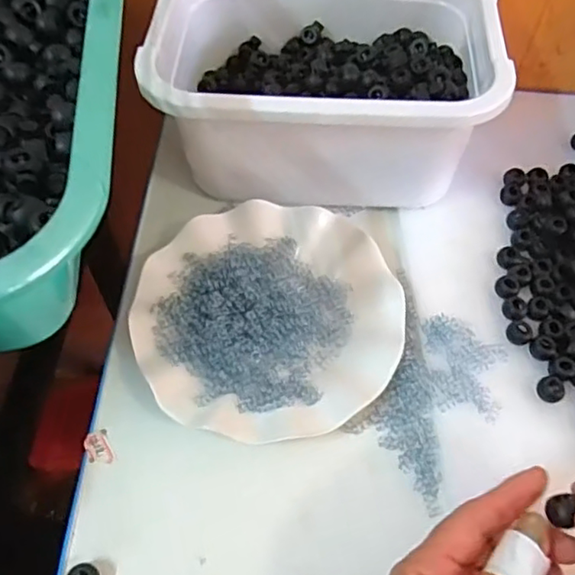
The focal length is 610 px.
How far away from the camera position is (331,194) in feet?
1.544

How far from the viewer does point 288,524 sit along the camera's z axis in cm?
36.4

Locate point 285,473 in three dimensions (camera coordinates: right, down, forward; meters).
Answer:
(-0.001, 0.117, 0.381)

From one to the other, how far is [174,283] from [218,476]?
0.137 metres

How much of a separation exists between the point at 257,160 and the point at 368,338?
0.155 meters

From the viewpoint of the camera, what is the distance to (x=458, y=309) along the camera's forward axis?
442 mm

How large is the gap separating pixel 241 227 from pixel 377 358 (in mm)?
147

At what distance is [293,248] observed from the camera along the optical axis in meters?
0.468

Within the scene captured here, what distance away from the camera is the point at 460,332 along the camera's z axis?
0.426 m

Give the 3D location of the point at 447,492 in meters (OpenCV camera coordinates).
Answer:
(0.100, 0.128, 0.378)

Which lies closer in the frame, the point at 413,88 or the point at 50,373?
the point at 413,88

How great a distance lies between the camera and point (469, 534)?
0.294m

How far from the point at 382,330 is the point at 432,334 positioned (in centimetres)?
3.6

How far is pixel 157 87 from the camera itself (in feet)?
1.288

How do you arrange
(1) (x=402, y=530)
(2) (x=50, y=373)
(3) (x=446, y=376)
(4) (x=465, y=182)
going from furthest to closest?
1. (2) (x=50, y=373)
2. (4) (x=465, y=182)
3. (3) (x=446, y=376)
4. (1) (x=402, y=530)

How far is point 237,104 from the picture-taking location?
390 millimetres

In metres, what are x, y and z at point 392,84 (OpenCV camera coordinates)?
(0.079, -0.153, 0.453)

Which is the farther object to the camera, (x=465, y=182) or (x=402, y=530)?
(x=465, y=182)

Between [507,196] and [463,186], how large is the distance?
0.120 ft

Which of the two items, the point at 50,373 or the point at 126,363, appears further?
the point at 50,373

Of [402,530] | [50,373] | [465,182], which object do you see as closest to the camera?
[402,530]

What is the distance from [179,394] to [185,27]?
0.287 m

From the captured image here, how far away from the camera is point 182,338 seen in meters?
0.409
